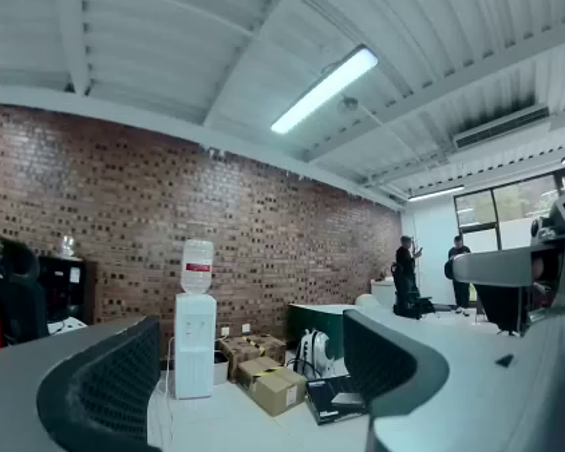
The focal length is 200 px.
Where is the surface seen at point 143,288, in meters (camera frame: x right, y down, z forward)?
(-1.276, 0.601, 1.594)

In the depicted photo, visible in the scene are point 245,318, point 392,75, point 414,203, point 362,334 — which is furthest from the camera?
point 414,203

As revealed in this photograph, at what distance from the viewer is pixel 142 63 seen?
131.4cm

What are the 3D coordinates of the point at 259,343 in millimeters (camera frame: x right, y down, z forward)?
(-225, 1242, 1966)

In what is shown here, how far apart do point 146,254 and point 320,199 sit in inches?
100.62

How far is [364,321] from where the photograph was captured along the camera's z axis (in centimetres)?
7.8

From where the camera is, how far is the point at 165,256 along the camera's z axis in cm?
175.6

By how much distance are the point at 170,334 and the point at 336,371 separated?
173.4 cm

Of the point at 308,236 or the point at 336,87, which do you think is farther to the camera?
the point at 308,236

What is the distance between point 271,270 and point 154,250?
4.480ft

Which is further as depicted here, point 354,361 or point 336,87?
point 336,87

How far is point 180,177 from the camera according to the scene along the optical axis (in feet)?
6.311

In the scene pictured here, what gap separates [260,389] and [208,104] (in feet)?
9.412

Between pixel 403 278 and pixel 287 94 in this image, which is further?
pixel 403 278

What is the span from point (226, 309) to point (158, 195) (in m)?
1.406

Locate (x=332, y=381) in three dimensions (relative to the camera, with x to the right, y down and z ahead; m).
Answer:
(0.407, 1.190, 1.334)

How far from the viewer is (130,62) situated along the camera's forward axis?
4.130 feet

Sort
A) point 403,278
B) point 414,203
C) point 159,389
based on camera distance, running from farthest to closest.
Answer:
1. point 414,203
2. point 403,278
3. point 159,389

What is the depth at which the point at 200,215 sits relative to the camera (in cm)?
202.0

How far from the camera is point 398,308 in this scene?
9.900 feet

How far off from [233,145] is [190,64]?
3.499 feet

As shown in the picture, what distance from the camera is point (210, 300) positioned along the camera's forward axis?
147.3cm

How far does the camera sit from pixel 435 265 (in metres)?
4.369
